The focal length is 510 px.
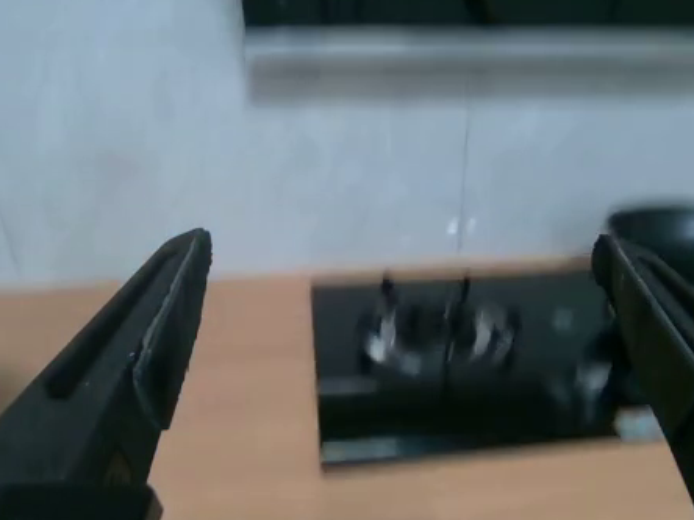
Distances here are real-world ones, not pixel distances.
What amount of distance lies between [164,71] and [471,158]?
54.0 cm

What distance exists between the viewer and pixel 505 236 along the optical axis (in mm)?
1026

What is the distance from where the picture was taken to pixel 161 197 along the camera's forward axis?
90.7 centimetres

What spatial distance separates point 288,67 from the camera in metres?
0.838

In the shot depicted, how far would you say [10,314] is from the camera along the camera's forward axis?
75.7 cm

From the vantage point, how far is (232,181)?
2.985 ft

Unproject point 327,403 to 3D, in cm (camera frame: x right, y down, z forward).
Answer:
(-2.2, 16.0, 57.6)

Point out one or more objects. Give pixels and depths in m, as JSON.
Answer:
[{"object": "stove", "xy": [449, 369], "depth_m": 0.626}]

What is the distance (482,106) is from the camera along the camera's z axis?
901mm

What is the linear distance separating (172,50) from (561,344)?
0.722 m

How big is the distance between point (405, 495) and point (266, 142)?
24.43 inches

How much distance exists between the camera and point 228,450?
514mm

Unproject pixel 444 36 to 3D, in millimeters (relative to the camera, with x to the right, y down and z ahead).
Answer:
(145, -334, 761)

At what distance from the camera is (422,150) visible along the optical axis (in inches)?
36.35

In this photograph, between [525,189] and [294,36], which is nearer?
[294,36]

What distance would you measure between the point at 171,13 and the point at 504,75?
0.548 meters

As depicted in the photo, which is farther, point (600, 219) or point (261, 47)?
point (600, 219)
